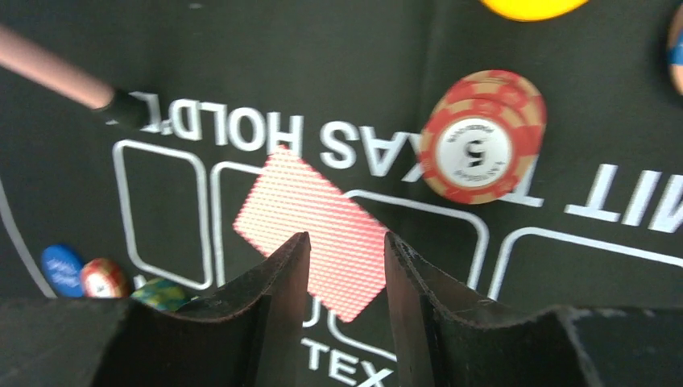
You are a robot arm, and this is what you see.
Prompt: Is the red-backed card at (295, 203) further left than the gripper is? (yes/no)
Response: Yes

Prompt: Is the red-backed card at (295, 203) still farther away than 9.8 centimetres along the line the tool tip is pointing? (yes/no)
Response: No

